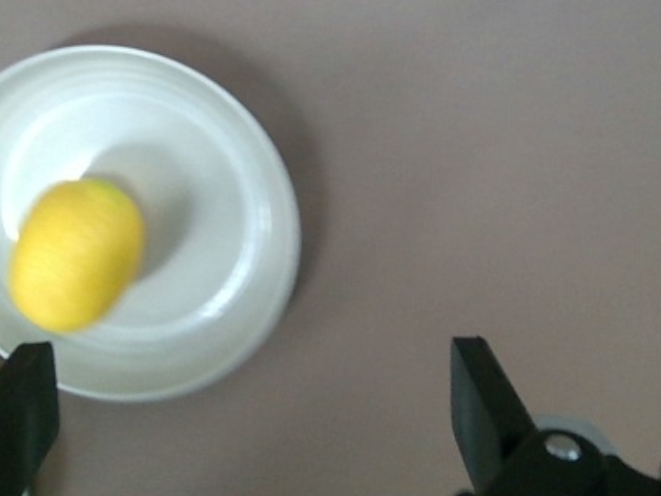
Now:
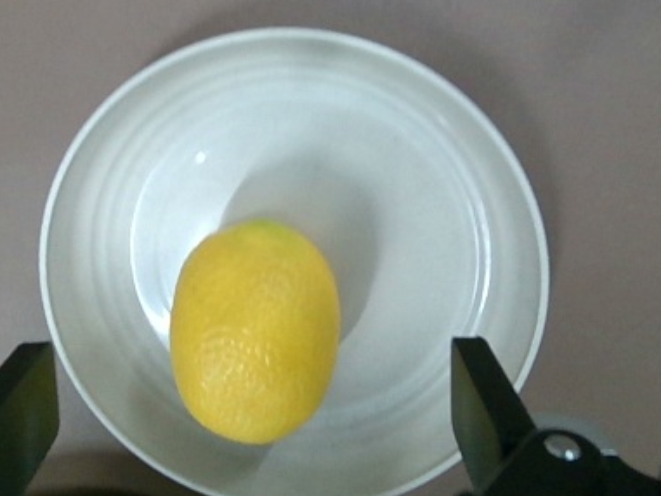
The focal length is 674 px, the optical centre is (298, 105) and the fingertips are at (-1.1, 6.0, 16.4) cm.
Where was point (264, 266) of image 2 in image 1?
[90, 214]
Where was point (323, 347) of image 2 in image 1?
[116, 281]
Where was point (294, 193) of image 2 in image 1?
[138, 167]
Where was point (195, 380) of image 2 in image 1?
[20, 275]
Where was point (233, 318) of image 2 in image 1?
[58, 242]
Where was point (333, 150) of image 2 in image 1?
[176, 146]
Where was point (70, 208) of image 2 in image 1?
out of view
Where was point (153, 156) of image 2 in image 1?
[49, 107]
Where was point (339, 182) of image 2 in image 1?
[172, 171]
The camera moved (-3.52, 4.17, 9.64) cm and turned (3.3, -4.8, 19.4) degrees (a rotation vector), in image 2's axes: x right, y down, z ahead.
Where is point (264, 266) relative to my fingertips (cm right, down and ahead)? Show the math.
Match in image 1: (90, 214)
Lens distortion: small
Without the rotation = (90, 214) rotated by (-3.3, 4.8, -19.4) degrees = (201, 304)
Disparity in x = 201 - 264 = -63 px
Pixels from centre = 201 - 298 = -97 px
Depth = (focal length × move right - pixels from centre × move ahead) / disparity = (674 × (-3.52) - (-97) × 9.64) / (-63) = (-2372.48 - (-935.08)) / (-63) = -1437.4 / (-63) = 22.8 cm
Right of the camera = (x - centre x) × depth / focal length = (264 - 298) × 22.8 / 674 = -1.2 cm
Down from the camera = (y - centre y) × depth / focal length = (266 - 105) × 22.8 / 674 = 5.4 cm
From the fingertips = (right, down, depth) - fingertips = (-1.2, 5.4, 22.8) - (-1.1, 6.0, 16.4) = (-0.1, -0.6, 6.4) cm
Between the fingers? no
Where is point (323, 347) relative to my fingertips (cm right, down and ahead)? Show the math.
Match in image 1: (116, 281)
Lens distortion: small
Without the rotation = (116, 281) rotated by (-3.3, 4.8, -19.4) degrees = (246, 361)
Disparity in x = 246 - 323 = -77 px
Pixels from centre = 246 - 298 = -52 px
Depth = (focal length × move right - pixels from centre × move ahead) / disparity = (674 × (-3.52) - (-52) × 9.64) / (-77) = (-2372.48 - (-501.28)) / (-77) = -1871.2 / (-77) = 24.3 cm
Right of the camera = (x - centre x) × depth / focal length = (323 - 298) × 24.3 / 674 = 0.9 cm
Down from the camera = (y - centre y) × depth / focal length = (347 - 105) × 24.3 / 674 = 8.7 cm
From the fingertips = (right, down, depth) - fingertips = (0.9, 8.7, 24.3) - (-1.1, 6.0, 16.4) = (2.0, 2.7, 7.9) cm
Between the fingers? no
